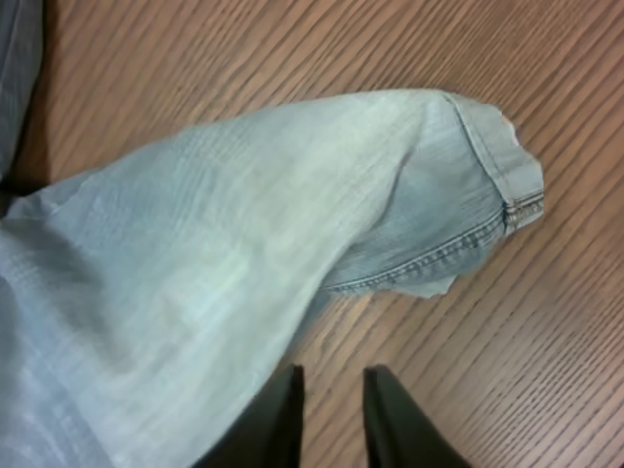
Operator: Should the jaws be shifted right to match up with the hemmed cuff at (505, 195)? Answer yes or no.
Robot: Yes.
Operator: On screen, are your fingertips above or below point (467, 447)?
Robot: Above.
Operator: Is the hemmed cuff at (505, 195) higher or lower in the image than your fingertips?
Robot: Higher.
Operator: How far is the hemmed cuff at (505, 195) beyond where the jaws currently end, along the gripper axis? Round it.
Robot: 15 centimetres.
